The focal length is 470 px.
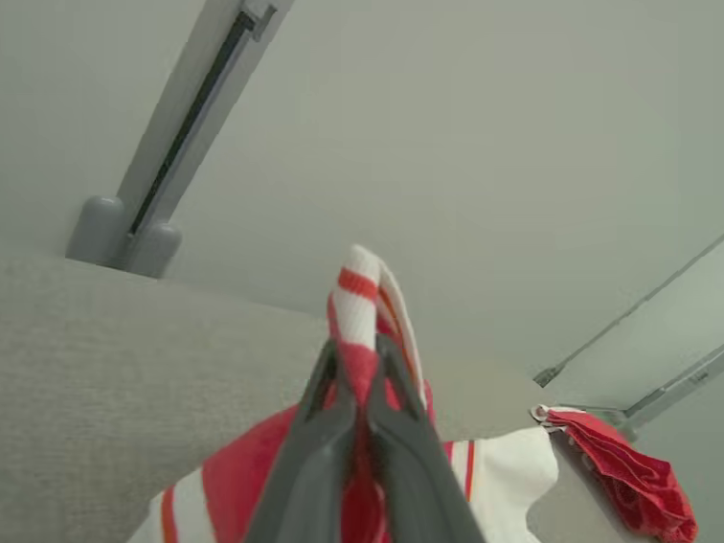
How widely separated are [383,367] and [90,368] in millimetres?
181

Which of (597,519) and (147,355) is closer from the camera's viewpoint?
(147,355)

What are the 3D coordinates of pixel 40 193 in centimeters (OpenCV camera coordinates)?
(-34.6, -8.4, 51.2)

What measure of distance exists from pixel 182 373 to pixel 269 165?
0.38 metres

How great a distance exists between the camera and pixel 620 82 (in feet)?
2.14

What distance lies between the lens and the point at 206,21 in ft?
1.53

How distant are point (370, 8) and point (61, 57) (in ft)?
0.97

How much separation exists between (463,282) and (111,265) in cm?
55.2

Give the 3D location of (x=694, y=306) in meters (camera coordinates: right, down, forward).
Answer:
(0.778, 0.081, 1.057)

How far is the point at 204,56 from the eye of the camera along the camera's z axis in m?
0.48

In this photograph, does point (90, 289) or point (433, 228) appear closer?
point (90, 289)

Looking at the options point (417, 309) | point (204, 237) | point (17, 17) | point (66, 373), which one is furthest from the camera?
point (417, 309)

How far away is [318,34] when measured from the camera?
49.7 centimetres

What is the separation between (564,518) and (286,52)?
1.695 ft

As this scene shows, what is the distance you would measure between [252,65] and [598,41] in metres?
0.43

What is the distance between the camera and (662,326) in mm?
1092

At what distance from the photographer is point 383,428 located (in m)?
0.07

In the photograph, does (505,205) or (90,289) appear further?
(505,205)

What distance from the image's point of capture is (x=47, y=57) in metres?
0.44

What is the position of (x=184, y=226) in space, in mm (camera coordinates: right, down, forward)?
(-219, -55, 588)

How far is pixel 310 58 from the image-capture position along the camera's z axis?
0.51m

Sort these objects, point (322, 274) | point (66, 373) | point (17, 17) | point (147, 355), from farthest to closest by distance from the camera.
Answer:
point (322, 274)
point (17, 17)
point (147, 355)
point (66, 373)

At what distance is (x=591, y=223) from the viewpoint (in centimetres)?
83.9
